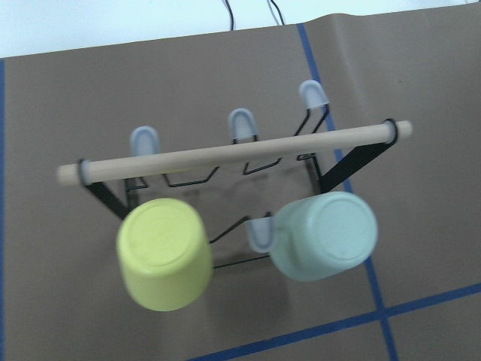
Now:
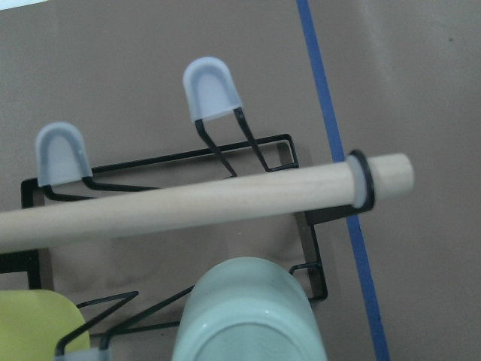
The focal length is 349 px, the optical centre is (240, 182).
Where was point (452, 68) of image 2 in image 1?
[402, 99]
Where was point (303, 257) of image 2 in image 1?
hidden
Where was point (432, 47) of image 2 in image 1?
[389, 86]
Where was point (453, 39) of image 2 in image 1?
[401, 81]
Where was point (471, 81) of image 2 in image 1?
[414, 107]
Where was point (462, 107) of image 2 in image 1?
[410, 123]
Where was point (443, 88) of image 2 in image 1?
[397, 111]
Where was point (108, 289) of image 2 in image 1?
hidden
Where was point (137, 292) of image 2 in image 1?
hidden
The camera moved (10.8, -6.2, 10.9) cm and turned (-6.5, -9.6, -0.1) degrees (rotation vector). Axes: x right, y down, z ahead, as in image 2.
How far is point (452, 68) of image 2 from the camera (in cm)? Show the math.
In image 1: (402, 99)
Lens distortion: small
With the camera's turn undone = (402, 99) rotated by (6.5, 9.6, 0.1) degrees = (488, 45)
Parallax in x = 488 - 452 = 36 px
Pixels from centre = 488 - 240 = 248 px
Depth = (focal length × move right - pixels from centre × move ahead) / parallax = (349 × 10.8 - 248 × 10.9) / 36 = (3769.2 - 2703.2) / 36 = 1066 / 36 = 29.6 cm
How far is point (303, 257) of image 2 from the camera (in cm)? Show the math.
In image 1: hidden, so can't triangulate
Depth ≈ 27.9 cm
